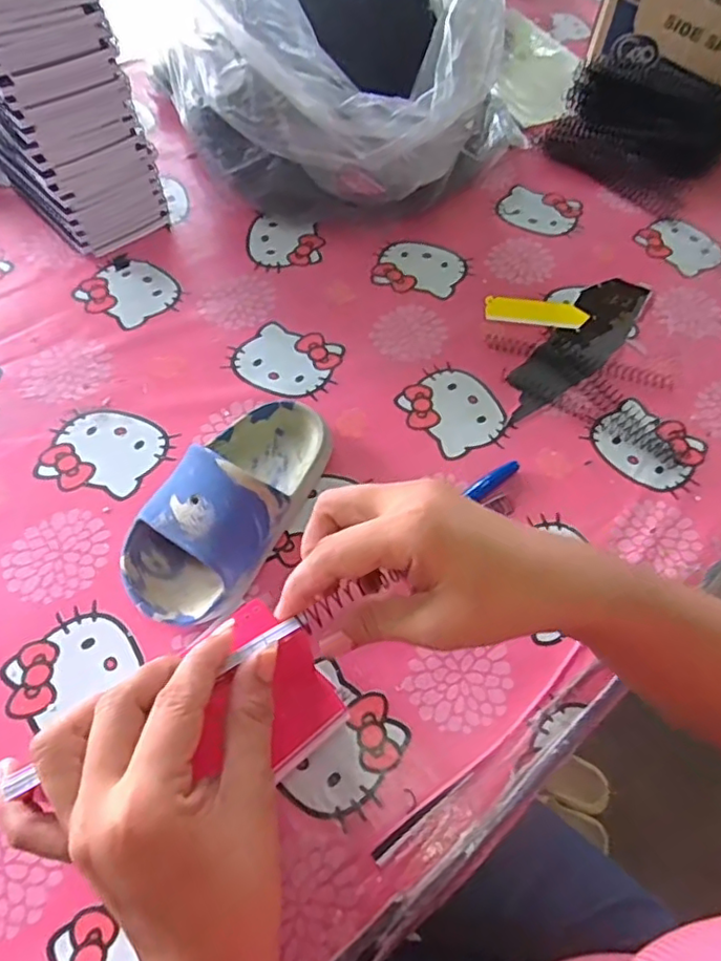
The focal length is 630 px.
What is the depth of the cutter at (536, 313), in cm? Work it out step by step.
Edges: (484, 307), (589, 318)
Real size parallel to the image plane ≈ 9.4 cm
Size in the image = √((589 - 484)² + (318 - 307)²) = 106 px
Depth = focal length · real size / size in the image = 630 · 9.4 / 106 = 55.9 cm
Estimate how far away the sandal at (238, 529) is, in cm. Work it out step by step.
Edges: (291, 401), (151, 619)
Real size parallel to the image plane ≈ 17.2 cm
Size in the image = √((291 - 151)² + (619 - 401)²) = 259 px
Depth = focal length · real size / size in the image = 630 · 17.2 / 259 = 41.8 cm
